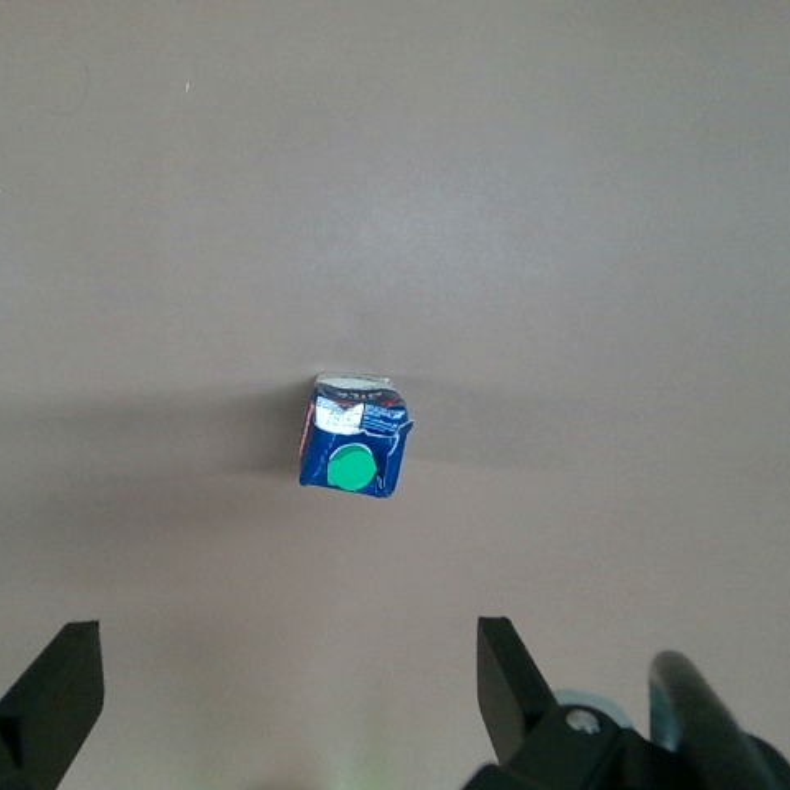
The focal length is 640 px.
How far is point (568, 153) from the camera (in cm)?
60.2
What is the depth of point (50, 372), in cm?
62.7
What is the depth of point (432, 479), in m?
0.65
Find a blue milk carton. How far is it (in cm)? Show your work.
Pixel: (357, 423)
Endpoints: (304, 424), (403, 441)
Span in pixels = sqrt((403 - 304)^2 + (441 - 424)^2) = 100 px
Physical span ≈ 7.3 cm
Depth = focal length * physical span / span in pixels = 640 * 7.3 / 100 = 46.7 cm
